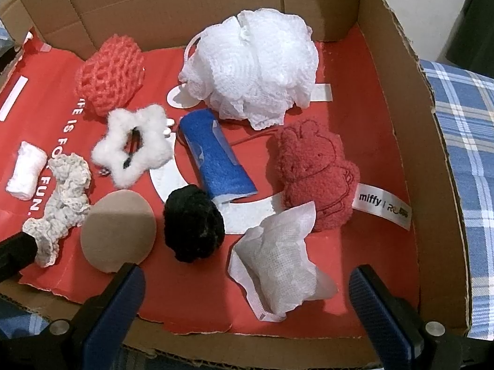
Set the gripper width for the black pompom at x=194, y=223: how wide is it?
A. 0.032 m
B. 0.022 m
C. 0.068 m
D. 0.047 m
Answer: A
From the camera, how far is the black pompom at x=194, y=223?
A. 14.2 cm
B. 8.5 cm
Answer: A
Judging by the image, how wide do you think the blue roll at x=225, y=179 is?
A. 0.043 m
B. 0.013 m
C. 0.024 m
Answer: C
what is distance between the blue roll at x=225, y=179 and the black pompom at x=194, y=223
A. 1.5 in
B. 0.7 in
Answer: A
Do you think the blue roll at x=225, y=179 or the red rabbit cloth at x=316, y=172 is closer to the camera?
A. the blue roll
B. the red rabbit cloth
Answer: B
